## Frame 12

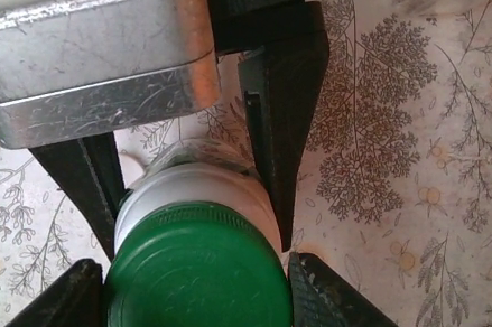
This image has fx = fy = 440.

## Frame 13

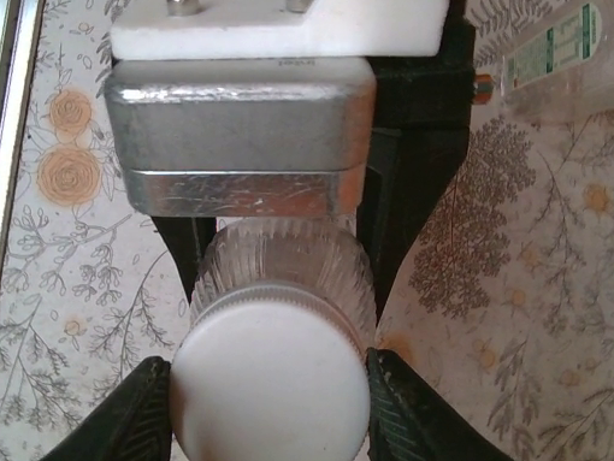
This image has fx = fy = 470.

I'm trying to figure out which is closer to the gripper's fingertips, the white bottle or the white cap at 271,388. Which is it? The white cap
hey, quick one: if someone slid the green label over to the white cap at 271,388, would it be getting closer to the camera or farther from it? Closer
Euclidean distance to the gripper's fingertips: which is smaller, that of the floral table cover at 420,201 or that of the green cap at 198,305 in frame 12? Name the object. The green cap
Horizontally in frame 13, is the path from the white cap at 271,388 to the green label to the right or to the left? Right
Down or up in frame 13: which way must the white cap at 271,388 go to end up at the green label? Up
